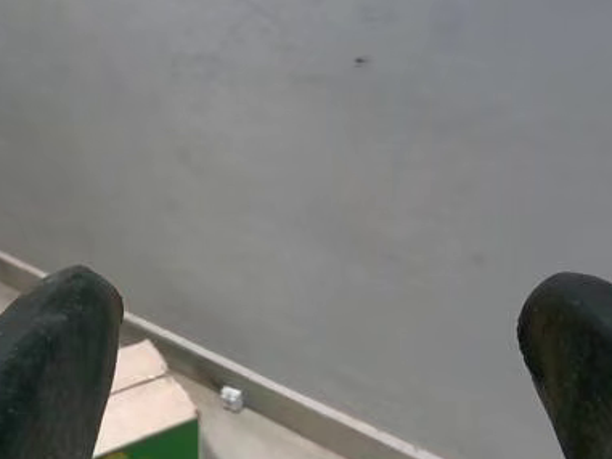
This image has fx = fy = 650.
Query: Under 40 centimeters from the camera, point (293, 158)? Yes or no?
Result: no
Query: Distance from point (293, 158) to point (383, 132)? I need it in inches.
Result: 5.4 inches
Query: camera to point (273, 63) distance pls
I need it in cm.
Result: 84.7 centimeters
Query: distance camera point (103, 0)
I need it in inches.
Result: 37.0 inches
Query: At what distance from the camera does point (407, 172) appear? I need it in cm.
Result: 81.4 centimeters
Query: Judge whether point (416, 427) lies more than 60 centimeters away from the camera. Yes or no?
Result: yes
